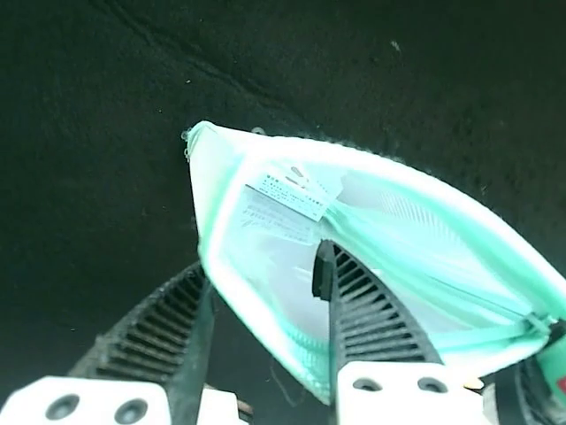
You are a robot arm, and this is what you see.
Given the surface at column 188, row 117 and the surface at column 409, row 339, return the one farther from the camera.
Looks like the surface at column 188, row 117.
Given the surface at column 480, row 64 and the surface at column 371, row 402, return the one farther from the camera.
Looks like the surface at column 480, row 64.
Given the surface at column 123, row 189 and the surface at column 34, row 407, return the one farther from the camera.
Looks like the surface at column 123, row 189.
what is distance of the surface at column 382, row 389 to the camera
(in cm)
7.5 cm from the camera.
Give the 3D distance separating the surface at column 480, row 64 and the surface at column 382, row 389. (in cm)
I'd say 25.7 cm.
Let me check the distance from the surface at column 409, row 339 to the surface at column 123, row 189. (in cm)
~29.9 cm
